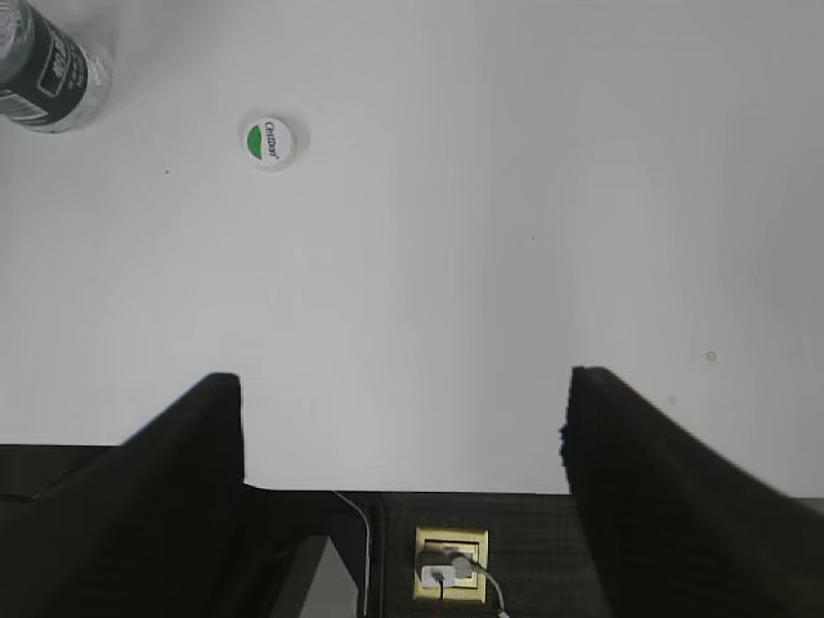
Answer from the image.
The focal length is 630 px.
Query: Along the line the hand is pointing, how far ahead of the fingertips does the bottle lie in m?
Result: Around 0.261 m
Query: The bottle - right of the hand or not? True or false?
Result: False
